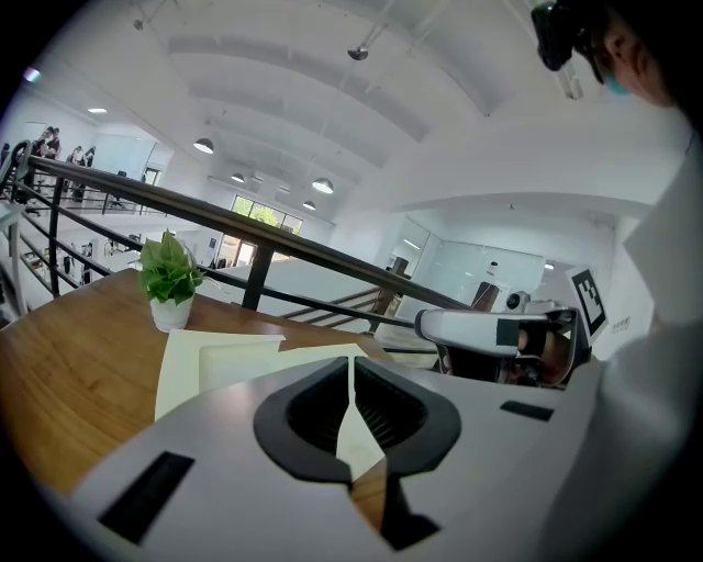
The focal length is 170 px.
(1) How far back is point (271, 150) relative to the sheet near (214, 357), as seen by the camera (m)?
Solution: 3.37
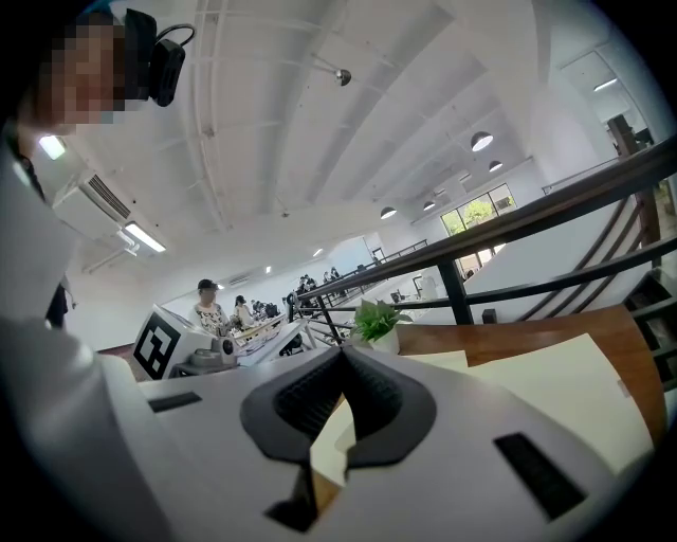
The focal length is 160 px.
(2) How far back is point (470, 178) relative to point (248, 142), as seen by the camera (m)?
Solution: 1.87
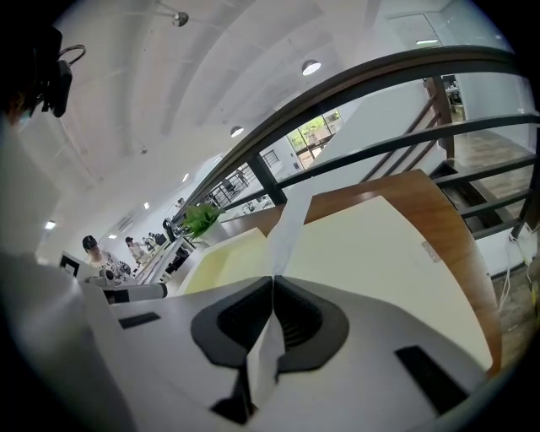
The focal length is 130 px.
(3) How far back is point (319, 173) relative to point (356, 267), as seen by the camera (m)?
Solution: 0.27
